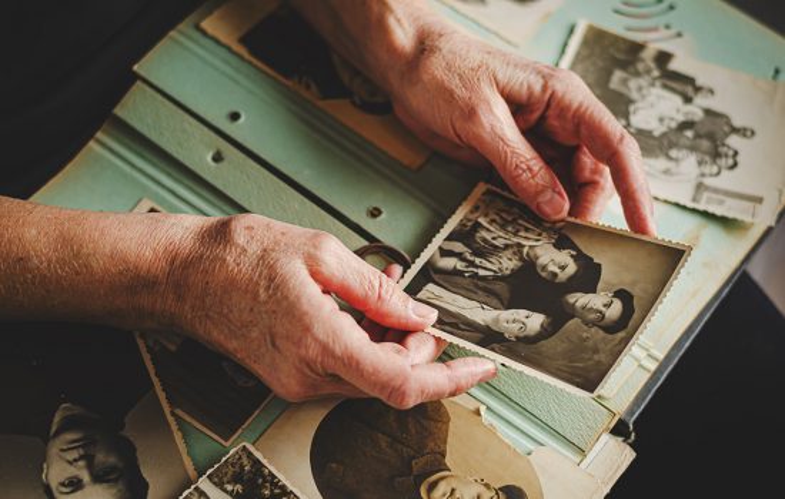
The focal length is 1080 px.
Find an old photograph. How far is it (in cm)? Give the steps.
Position in the image: (543, 287)
Edge pixels: (411, 270), (654, 307)
Span in the image = √((654 − 411)² + (307 − 270)²) = 246 px
True span ≈ 12.3 cm
Distance = focal length × true span / span in the image = 1080 × 12.3 / 246 = 54.0 cm
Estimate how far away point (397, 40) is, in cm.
59.4
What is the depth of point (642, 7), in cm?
66.9
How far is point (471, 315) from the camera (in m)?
0.531
